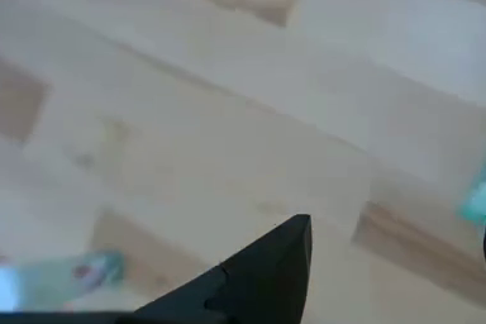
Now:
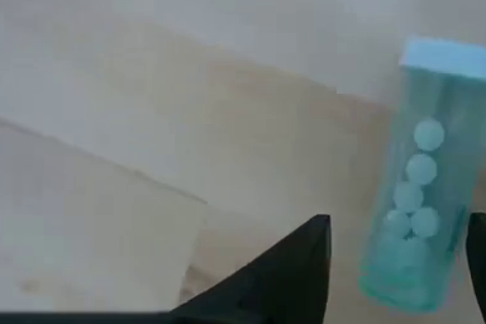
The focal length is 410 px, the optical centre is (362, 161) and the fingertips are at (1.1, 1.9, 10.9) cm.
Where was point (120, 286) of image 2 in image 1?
[320, 211]
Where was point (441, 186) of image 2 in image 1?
out of view
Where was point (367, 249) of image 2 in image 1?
[466, 204]
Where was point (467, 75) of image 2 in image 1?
out of view
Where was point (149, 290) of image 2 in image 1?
[335, 215]
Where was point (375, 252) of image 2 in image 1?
[472, 205]
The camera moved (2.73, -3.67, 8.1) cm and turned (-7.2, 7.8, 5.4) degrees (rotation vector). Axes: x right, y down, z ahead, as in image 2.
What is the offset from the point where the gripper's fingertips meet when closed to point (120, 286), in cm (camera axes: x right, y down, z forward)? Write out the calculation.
In image 1: (320, 211)
Lens distortion: small
With the camera's turn undone = (320, 211) rotated by (7.2, -7.8, -5.4) degrees = (266, 166)
Parallax in x = 266 − 120 = 146 px
Pixels from centre = 266 − 362 = -96 px
Depth = (focal length × move right − pixels from centre × move ahead) / parallax = (410 × 2.73 − (-96) × 8.1) / 146 = (1119.3 − (-777.6)) / 146 = 1896.9 / 146 = 13.0 cm
Right of the camera = (x − centre x) × depth / focal length = (120 − 362) × 13.0 / 410 = -7.7 cm
Down from the camera = (y − centre y) × depth / focal length = (286 − 161) × 13.0 / 410 = 4.0 cm
Offset = (right, down, depth) − fingertips = (-7.7, 4.0, 13.0) − (1.1, 1.9, 10.9) = (-8.8, 2.1, 2.1) cm
Would closing now pinch that exact spot? no
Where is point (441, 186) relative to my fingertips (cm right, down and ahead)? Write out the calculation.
In image 1: out of view, so can't triangulate
Depth by eye ≈ 11.1 cm
Right of the camera = (x − centre x) × depth / focal length = (441 − 362) × 11.1 / 410 = 2.1 cm
Down from the camera = (y − centre y) × depth / focal length = (186 − 161) × 11.1 / 410 = 0.7 cm
Offset = (right, down, depth) − fingertips = (2.1, 0.7, 11.1) − (1.1, 1.9, 10.9) = (1.0, -1.2, 0.2) cm
Would closing now pinch that exact spot? maybe
